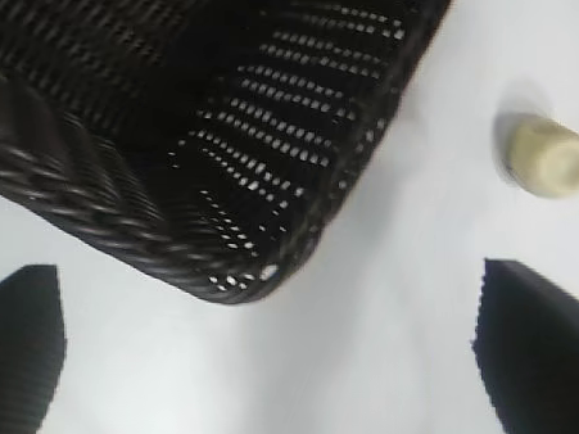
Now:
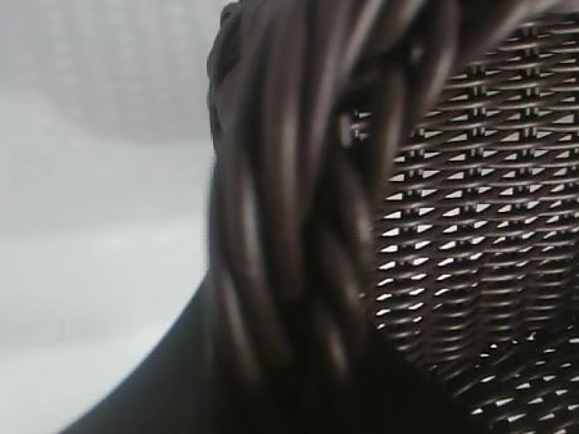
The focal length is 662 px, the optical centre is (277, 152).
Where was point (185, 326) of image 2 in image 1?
on the gripper
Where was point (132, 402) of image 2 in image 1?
on the gripper
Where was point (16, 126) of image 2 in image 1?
out of view
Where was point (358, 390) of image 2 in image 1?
on the gripper
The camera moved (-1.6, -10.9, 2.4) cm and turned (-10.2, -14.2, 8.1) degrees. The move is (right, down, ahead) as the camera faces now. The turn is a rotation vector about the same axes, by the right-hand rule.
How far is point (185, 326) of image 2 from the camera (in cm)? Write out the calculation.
Same point in image 1: it moves with the camera, so can't triangulate
Depth by eye ≈ 9.4 cm
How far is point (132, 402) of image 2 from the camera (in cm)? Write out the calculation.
Same point in image 1: it moves with the camera, so can't triangulate
Depth by eye ≈ 7.4 cm
